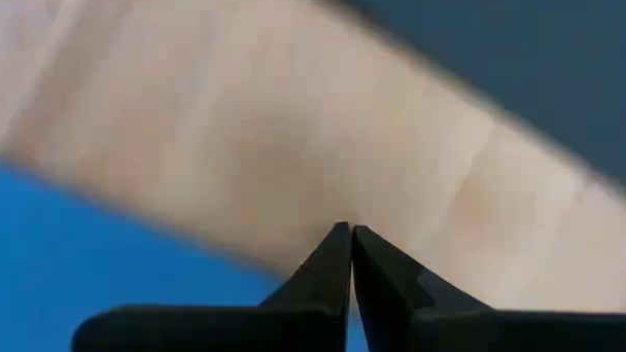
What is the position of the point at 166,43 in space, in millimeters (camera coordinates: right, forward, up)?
(-46, 103, 41)

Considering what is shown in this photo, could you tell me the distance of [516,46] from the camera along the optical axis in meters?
0.126

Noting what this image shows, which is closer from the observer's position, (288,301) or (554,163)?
(288,301)

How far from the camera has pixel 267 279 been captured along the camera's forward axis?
0.384 feet

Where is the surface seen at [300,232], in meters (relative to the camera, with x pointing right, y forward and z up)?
(-0.005, 0.118, -0.020)

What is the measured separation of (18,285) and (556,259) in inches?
7.85

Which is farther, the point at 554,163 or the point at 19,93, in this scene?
the point at 554,163

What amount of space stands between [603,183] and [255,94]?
0.488ft

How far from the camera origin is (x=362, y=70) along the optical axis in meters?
0.116

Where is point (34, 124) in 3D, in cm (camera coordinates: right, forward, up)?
(-8.4, 9.9, 1.6)

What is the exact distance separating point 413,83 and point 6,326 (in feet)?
0.511

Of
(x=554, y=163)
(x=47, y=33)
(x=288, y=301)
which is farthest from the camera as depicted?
(x=554, y=163)

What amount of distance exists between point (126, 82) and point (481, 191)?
0.131 meters

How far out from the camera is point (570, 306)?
14.5 centimetres

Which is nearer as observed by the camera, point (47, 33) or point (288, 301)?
point (288, 301)

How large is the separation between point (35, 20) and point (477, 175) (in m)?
0.155

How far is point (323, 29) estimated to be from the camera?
0.369ft

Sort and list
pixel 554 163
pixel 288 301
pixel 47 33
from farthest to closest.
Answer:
pixel 554 163
pixel 47 33
pixel 288 301

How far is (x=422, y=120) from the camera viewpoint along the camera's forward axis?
0.123 meters

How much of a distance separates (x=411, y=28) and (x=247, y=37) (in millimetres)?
57

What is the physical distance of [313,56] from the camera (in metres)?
0.113

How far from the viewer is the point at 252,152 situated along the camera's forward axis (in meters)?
0.112

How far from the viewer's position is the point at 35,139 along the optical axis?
0.325ft
